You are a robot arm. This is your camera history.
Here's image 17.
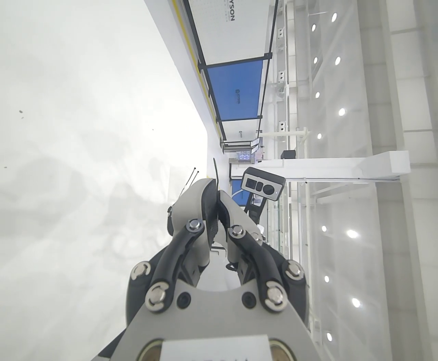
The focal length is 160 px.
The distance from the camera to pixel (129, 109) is 257 mm.
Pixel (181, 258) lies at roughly 77 mm from the camera.
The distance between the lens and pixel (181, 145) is 461 mm.
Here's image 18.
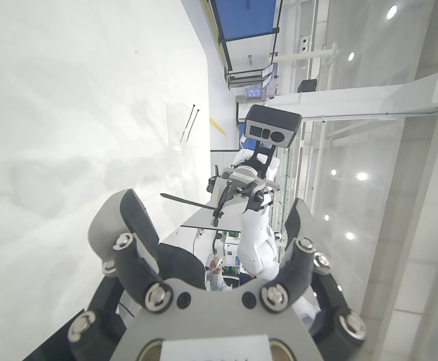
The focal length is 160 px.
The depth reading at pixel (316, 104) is 3358 mm.
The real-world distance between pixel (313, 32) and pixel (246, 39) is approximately 2227 mm.
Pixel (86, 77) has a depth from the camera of 184 mm.
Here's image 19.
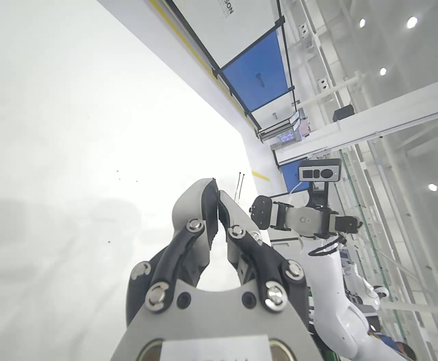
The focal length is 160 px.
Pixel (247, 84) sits 2511 mm from the camera.
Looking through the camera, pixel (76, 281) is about 148 mm away.
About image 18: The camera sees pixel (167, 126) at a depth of 359 mm.
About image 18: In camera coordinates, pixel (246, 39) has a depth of 2481 mm.
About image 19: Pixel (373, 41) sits 3029 mm from the camera.
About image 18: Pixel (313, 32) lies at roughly 3387 mm from the camera.
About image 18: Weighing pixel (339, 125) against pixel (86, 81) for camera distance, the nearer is pixel (86, 81).
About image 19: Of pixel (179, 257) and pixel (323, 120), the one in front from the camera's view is pixel (179, 257).
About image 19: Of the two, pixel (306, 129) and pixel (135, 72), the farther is pixel (306, 129).
